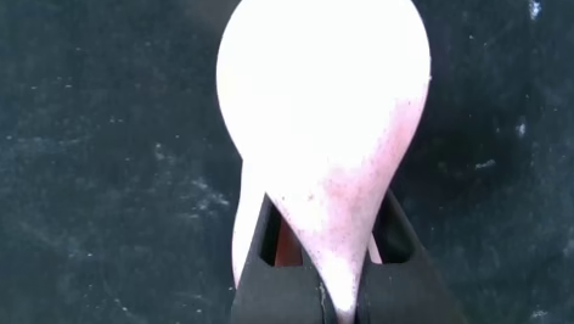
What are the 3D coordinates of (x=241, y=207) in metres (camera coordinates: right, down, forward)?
(-0.015, 0.015, 0.130)

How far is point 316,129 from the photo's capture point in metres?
0.080

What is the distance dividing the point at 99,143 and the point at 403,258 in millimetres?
97

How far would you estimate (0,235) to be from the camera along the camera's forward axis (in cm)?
13.2

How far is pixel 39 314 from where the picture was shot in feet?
0.467

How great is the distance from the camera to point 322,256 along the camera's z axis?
79 mm

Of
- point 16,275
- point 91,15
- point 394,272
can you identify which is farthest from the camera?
point 16,275

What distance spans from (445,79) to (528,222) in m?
0.060

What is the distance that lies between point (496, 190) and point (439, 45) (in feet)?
0.174

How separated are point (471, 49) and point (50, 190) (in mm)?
141

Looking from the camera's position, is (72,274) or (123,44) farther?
(72,274)

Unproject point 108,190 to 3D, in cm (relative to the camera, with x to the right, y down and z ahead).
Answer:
(-5.9, 0.9, 12.9)

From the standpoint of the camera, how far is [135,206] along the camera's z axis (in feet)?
0.429

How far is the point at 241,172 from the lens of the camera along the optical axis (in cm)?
12.8

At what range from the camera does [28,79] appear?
118mm

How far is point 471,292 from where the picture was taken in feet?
0.471

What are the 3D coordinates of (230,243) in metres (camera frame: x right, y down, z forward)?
(-0.019, 0.028, 0.136)

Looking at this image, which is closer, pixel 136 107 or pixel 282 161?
pixel 282 161

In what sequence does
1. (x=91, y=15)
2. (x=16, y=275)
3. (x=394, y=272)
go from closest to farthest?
(x=394, y=272) < (x=91, y=15) < (x=16, y=275)

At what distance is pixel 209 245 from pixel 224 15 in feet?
0.247

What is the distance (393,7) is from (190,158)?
7.6cm

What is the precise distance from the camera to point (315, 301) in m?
0.073
